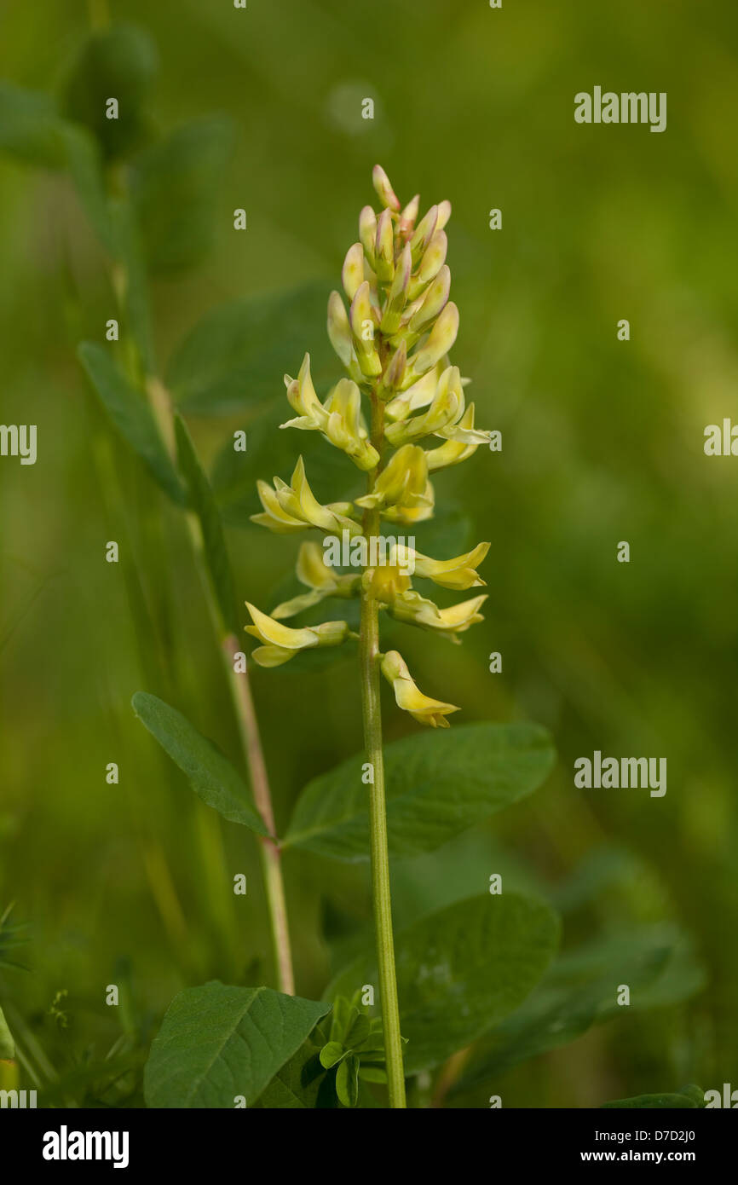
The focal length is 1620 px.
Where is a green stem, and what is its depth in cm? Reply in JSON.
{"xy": [228, 656], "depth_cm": 26.1}
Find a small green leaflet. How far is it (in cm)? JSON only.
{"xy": [199, 761], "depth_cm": 22.2}
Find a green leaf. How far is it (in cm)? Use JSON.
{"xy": [424, 790], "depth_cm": 24.7}
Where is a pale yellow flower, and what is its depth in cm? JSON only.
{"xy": [301, 507], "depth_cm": 22.0}
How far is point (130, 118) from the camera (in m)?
0.332
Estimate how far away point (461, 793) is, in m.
0.245
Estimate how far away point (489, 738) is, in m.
0.251
